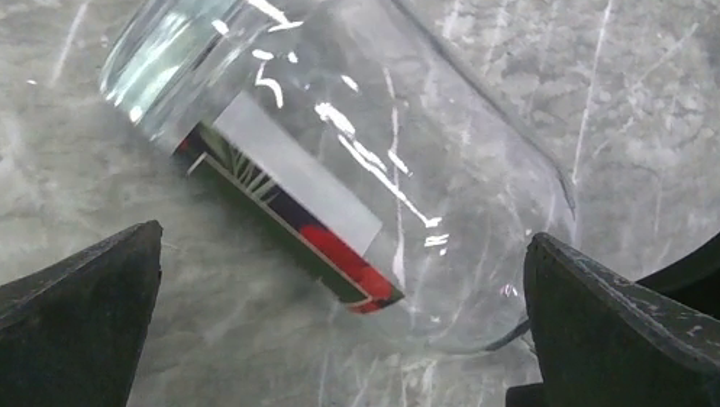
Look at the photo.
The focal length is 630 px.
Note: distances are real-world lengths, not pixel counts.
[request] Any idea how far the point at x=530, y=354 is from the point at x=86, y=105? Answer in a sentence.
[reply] Going straight from the point at x=530, y=354 to the point at x=86, y=105 covers 0.241 m.
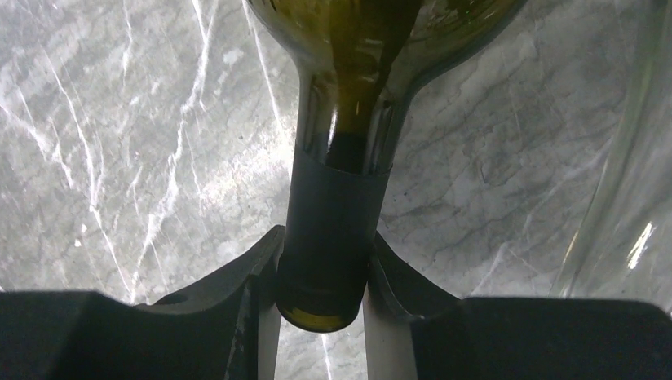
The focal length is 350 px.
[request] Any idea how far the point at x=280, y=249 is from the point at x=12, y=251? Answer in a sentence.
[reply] Going straight from the point at x=280, y=249 to the point at x=12, y=251 covers 0.179 m.
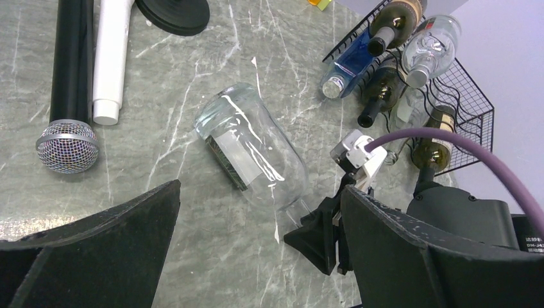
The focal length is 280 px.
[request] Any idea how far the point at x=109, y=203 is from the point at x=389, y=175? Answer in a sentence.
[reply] Going straight from the point at x=109, y=203 to the point at x=389, y=175 covers 0.517 m.
